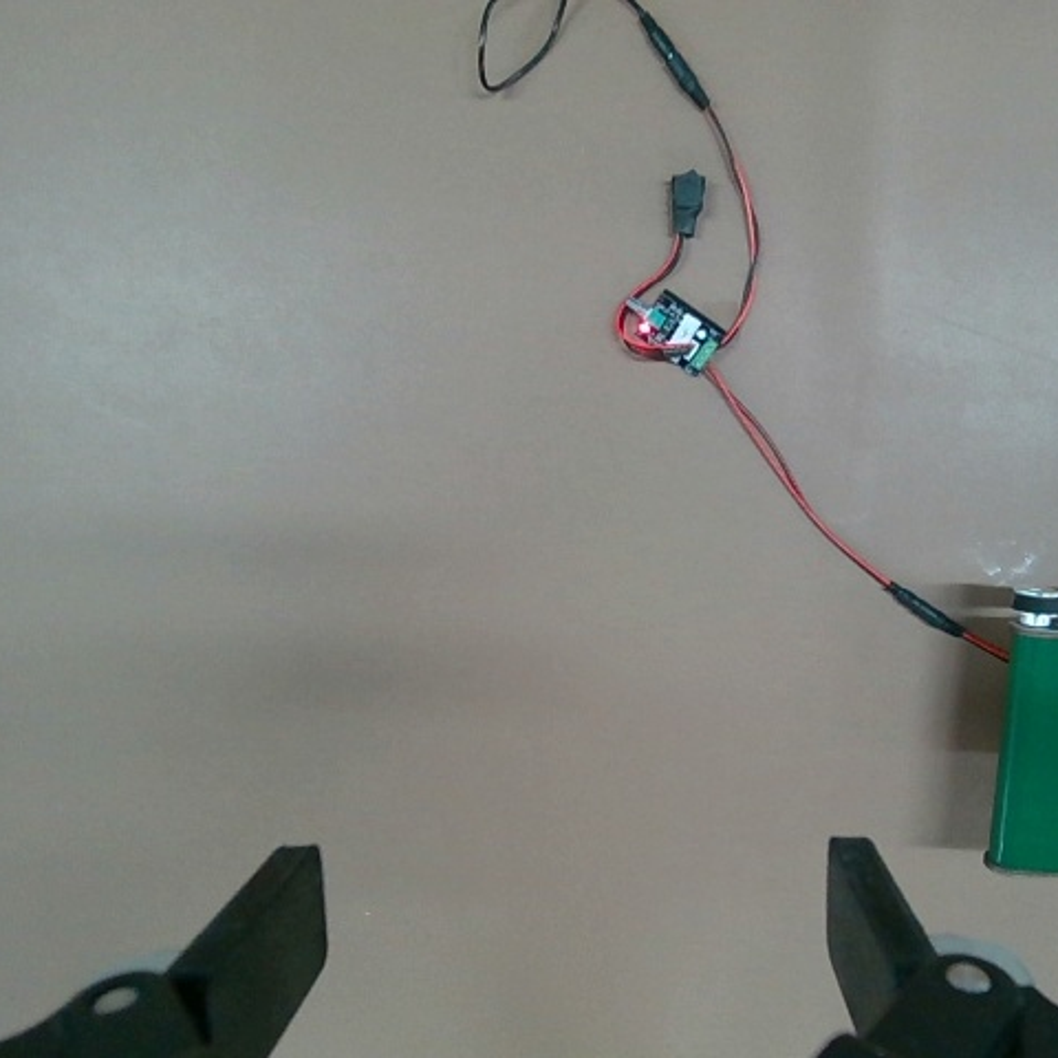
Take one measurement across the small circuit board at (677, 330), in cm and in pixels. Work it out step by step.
Actual size: about 5.2 cm
Opposite edges: (644, 307), (711, 354)
Size in the image = sqrt((711 - 644)^2 + (354 - 307)^2) = 82 px
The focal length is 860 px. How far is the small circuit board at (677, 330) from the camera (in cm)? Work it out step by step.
Depth = focal length * actual size / size in the image = 860 * 5.2 / 82 = 54.5 cm
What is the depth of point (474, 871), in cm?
60.8
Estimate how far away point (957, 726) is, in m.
0.589
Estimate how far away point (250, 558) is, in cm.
58.0
